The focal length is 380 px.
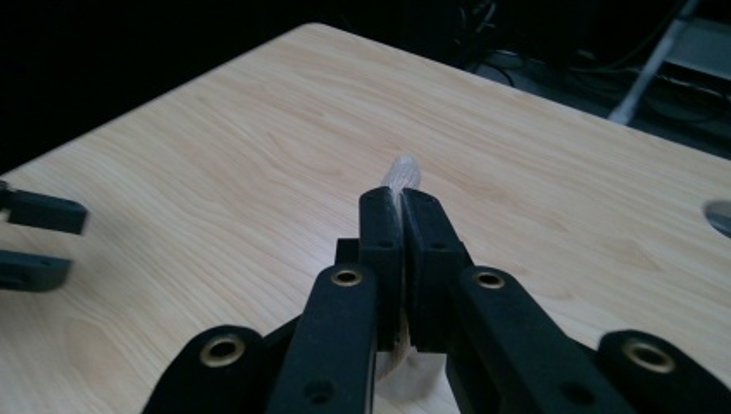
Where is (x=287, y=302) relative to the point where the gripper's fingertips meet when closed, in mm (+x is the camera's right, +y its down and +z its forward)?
(-63, 60, 148)

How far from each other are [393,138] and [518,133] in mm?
129

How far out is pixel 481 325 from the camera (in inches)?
2.38

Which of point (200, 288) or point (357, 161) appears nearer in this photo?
point (200, 288)

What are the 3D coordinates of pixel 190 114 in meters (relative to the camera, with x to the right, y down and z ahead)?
(-0.192, -0.101, 0.412)

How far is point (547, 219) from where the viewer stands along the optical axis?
30.9 centimetres

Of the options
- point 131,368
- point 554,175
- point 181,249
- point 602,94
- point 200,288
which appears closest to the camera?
point 131,368

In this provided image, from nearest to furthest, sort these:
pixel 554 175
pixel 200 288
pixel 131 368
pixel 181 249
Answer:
pixel 131 368 → pixel 200 288 → pixel 181 249 → pixel 554 175

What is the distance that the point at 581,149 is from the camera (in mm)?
368

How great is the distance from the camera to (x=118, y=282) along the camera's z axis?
0.897ft

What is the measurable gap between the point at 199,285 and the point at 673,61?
65.07 inches

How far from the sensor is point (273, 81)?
0.456 metres

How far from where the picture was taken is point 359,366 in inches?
2.00

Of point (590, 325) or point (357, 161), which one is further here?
point (357, 161)

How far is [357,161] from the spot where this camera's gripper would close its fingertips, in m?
0.252

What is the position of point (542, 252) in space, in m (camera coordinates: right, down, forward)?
(0.136, 0.035, 0.287)

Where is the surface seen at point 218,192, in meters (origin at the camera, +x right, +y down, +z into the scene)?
(-0.130, -0.013, 0.333)

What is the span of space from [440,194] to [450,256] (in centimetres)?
25.9

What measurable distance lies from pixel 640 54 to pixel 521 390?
1.965 meters

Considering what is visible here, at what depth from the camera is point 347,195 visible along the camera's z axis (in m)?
0.329

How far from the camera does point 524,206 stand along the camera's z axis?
1.048 feet

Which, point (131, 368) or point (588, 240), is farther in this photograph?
point (588, 240)

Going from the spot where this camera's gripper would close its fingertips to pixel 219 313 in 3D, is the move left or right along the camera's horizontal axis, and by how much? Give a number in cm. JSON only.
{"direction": "left", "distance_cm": 10.8}

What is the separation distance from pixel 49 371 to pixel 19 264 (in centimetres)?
8.0

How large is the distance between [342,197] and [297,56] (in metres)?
0.268

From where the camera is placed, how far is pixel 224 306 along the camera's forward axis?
0.851ft

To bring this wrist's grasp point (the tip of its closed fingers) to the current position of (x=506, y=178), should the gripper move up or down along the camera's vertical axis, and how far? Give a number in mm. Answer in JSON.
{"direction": "up", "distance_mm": 32}
